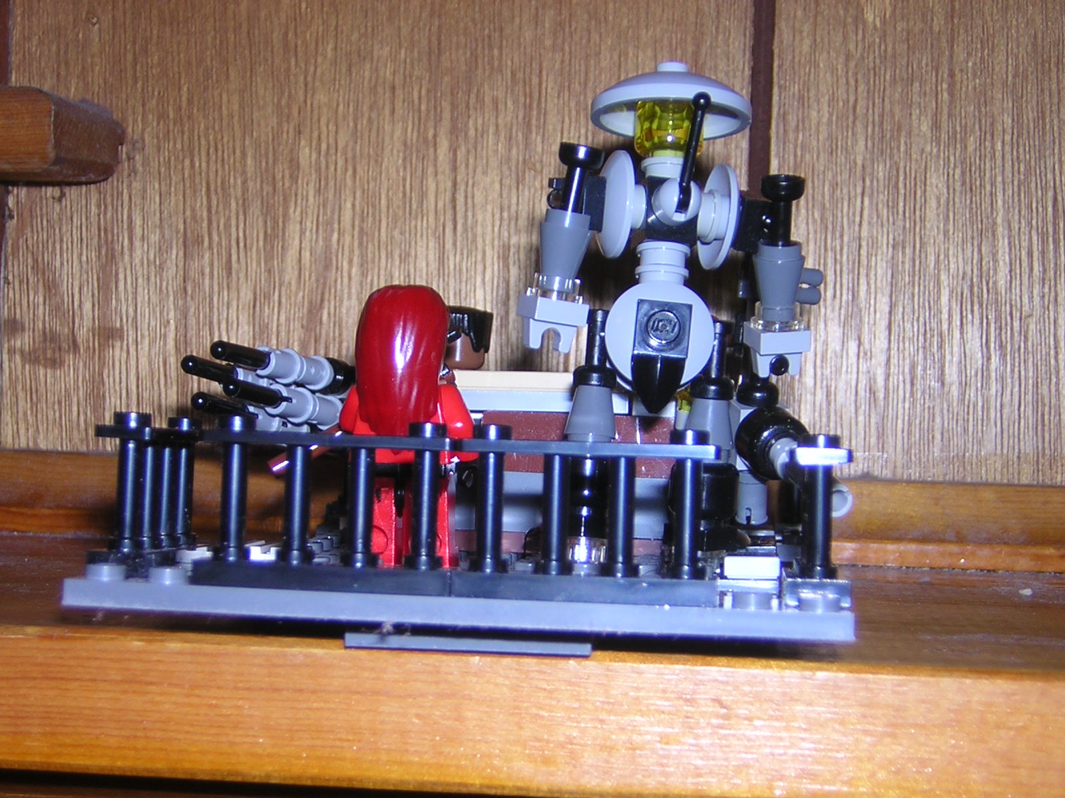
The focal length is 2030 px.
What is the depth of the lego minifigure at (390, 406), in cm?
30.3
